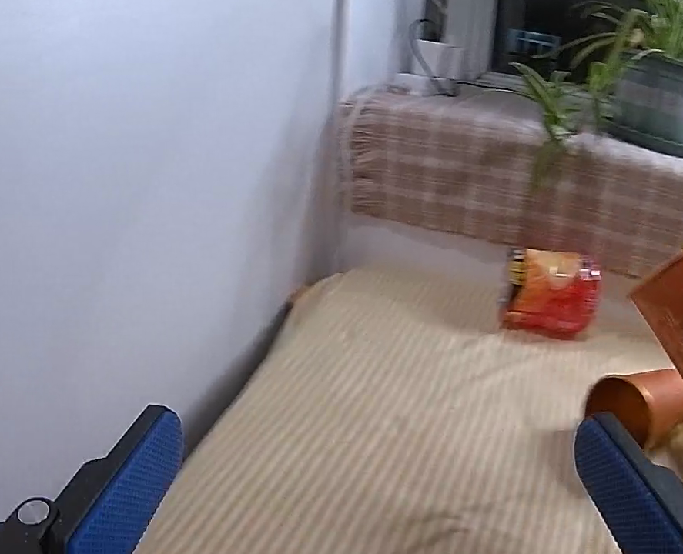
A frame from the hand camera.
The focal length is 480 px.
**Question:** Give the depth of the white wall at x=27, y=139 relative to the camera. Report lengths in centimeters.
**Answer:** roughly 21.6 centimetres

**Question:** Is the surface at x=210, y=86 farther from the camera than the surface at x=203, y=534, or is it the other way around?
**Answer:** the surface at x=210, y=86

**Question:** Given 20 centimetres, is the red snack bag at x=550, y=297 nearer the camera than that?
**Answer:** nope

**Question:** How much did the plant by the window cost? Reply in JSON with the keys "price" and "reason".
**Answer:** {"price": null, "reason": "The photo does not show what the plant cost."}

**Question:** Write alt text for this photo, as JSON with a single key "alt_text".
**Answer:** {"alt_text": "A gripper with blue pads reaches over a beige striped cloth where a red and orange packet stands near a window ledge."}

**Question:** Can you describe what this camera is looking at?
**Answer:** The camera looks over a surface covered in beige striped cloth, beside a plain pale wall, with a few objects resting on it. Behind it is a window ledge draped with a checked cloth and holding a leafy plant. Two blue-padded gripper fingers show at the bottom corners.

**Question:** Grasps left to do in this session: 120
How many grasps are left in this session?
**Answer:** 120 grasps

**Question:** How much more remote from the camera is the potted plant at x=658, y=85 than the striped cloth at x=373, y=455 in centimeters?
**Answer:** roughly 10.9 centimetres

